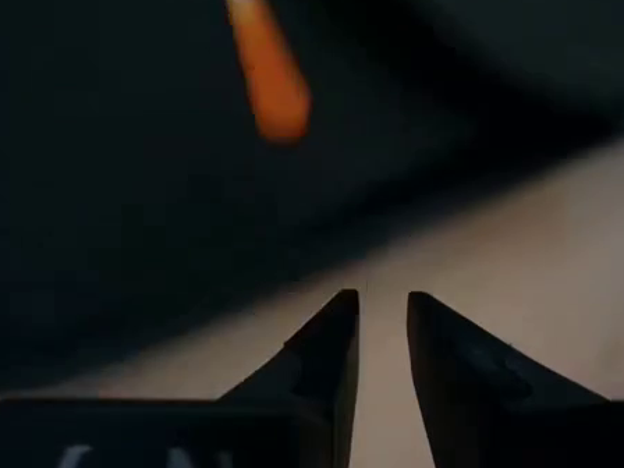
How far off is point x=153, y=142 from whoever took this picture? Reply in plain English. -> Point x=153, y=142 sits 15.7 centimetres from the camera.
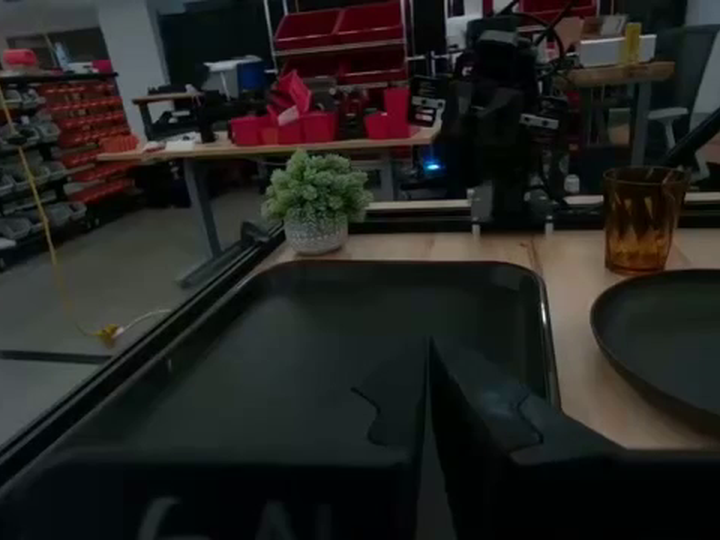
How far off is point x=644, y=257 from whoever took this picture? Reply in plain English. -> Point x=644, y=257 sits 54.8 centimetres from the camera.
